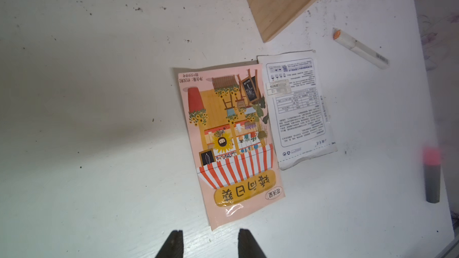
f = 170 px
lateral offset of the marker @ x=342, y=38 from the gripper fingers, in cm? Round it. right by 21
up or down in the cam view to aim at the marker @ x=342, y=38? up
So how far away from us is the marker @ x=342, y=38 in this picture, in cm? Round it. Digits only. 27
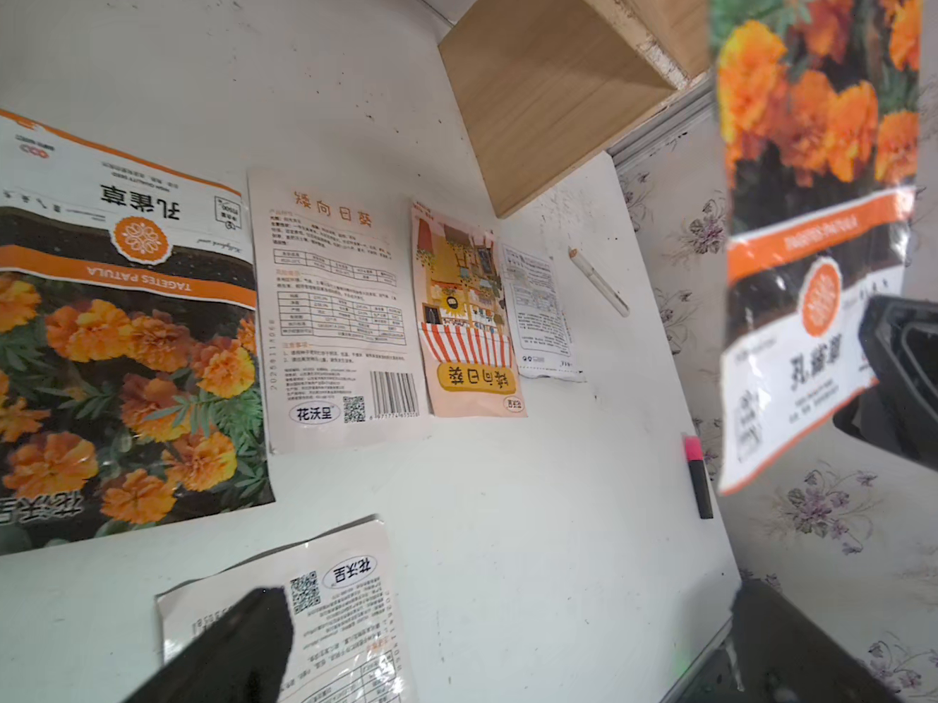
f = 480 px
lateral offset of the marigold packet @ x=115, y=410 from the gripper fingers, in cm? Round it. left by 17
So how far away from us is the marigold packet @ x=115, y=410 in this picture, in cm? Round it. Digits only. 21
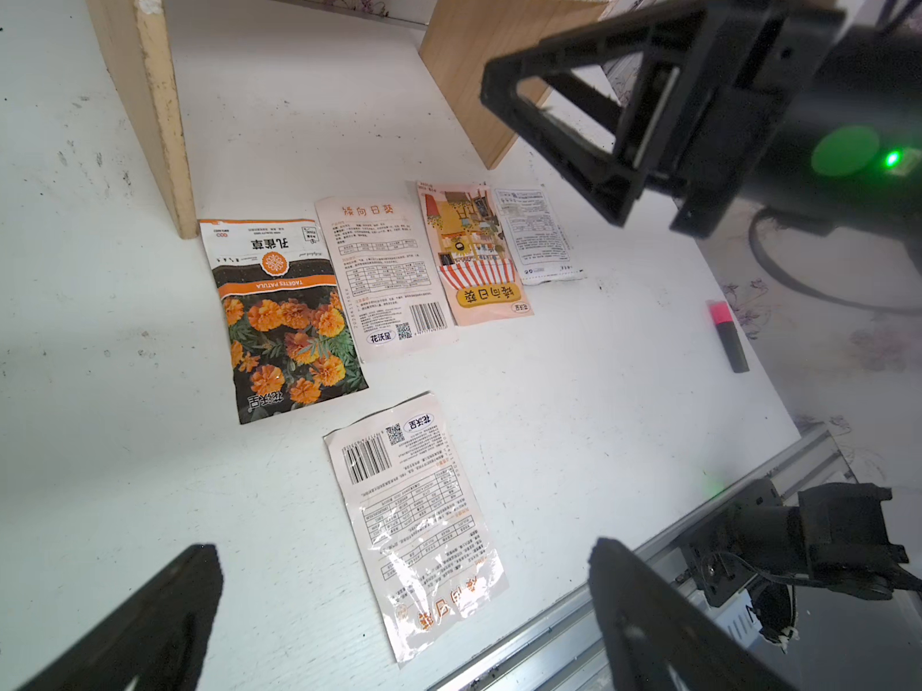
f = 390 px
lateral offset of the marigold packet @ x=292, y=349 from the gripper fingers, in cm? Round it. left by 10
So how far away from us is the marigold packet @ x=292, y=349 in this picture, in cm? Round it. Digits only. 34
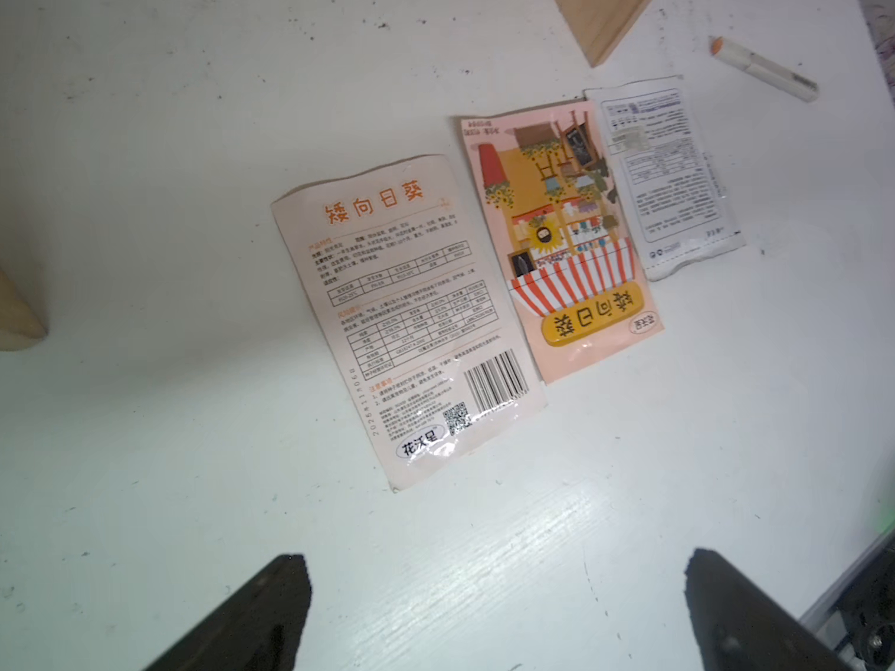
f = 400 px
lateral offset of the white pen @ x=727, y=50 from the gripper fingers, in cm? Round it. right by 21
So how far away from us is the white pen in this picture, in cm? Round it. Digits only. 35
